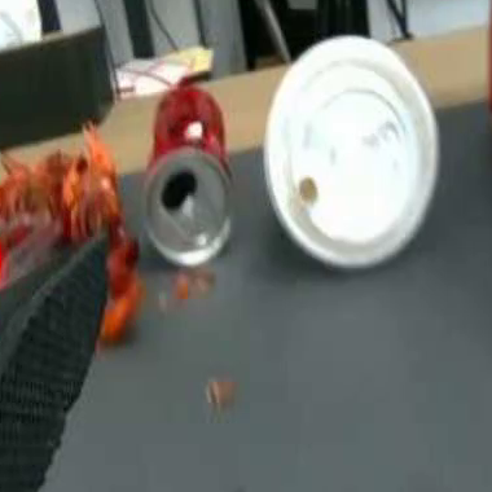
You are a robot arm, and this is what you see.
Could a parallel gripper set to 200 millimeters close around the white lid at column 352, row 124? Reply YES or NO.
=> YES
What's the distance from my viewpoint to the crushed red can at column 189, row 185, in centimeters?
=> 39.6
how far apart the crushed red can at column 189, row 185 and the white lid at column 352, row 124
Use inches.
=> 4.7
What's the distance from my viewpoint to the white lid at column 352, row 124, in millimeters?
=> 335
